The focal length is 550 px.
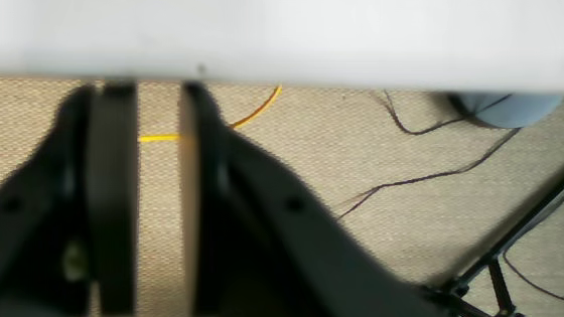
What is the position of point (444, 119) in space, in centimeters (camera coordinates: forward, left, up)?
(100.4, -25.8, 6.6)

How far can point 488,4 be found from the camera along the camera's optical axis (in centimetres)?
9.6

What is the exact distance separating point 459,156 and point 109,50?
0.99 meters

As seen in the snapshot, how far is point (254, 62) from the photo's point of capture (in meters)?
0.09

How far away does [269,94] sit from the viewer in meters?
0.89

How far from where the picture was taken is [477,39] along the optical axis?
9.6 cm

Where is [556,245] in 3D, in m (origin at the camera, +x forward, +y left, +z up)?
(1.114, -0.470, -0.153)

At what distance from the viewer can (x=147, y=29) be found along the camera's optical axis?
80mm

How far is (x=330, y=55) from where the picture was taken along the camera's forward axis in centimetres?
8.9

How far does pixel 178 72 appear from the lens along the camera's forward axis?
0.08 metres

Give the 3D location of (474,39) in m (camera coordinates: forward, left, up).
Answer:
(0.096, -0.029, 0.019)

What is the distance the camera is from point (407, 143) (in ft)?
3.24

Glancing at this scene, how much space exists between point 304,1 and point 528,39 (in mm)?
37

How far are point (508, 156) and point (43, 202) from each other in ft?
3.47

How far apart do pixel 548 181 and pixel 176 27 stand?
1.11 m

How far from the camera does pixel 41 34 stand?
7.5 cm

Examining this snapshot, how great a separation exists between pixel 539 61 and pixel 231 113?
789mm
